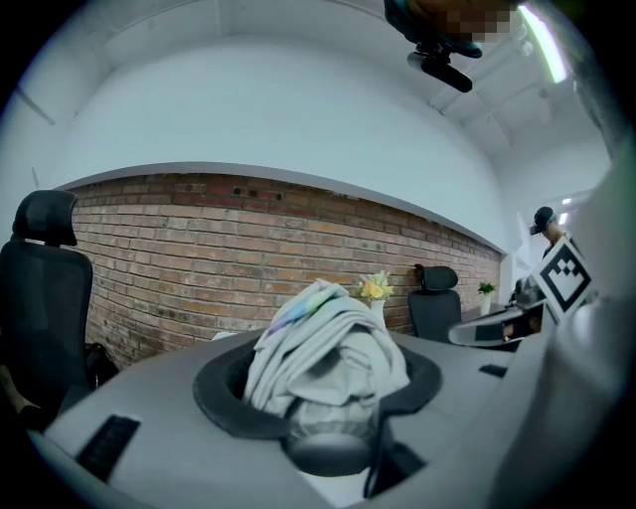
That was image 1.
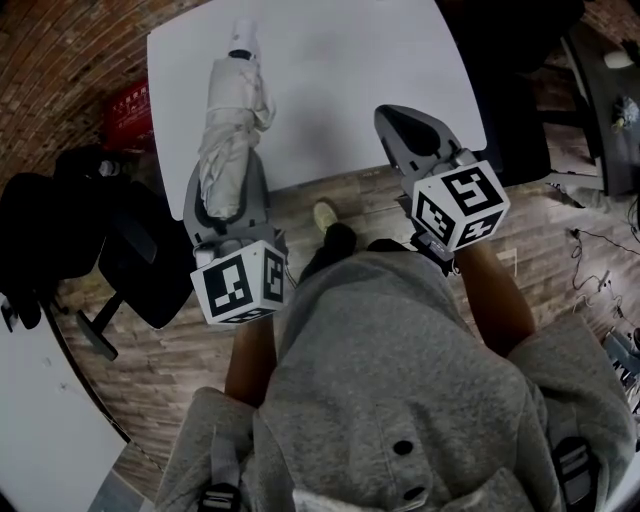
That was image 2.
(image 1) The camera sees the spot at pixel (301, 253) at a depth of 67.1 cm.
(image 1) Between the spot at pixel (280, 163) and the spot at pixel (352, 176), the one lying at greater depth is the spot at pixel (352, 176).
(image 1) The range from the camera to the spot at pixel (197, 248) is 55.2 cm.
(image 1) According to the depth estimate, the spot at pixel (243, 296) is 59.1 cm from the camera.
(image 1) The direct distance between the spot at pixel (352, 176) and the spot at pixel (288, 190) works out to 30.0 cm.
